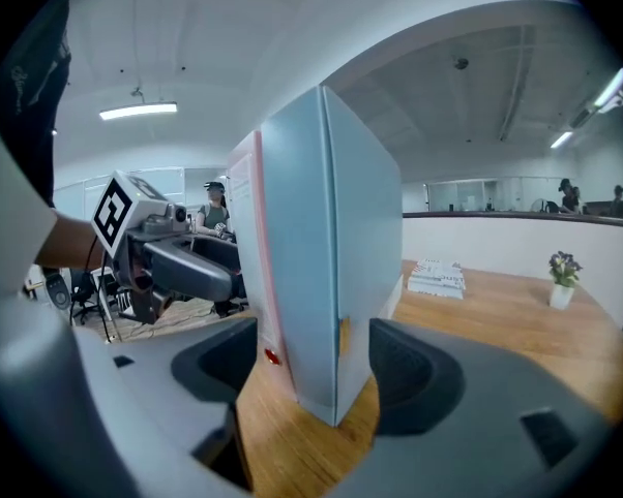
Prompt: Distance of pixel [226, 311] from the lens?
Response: 1.522 m

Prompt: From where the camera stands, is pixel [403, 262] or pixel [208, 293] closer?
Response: Pixel [208, 293]

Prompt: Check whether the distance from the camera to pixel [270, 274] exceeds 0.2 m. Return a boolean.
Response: False

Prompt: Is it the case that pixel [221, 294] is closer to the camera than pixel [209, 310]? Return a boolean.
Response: True

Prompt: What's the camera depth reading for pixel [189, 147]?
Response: 2.158 m

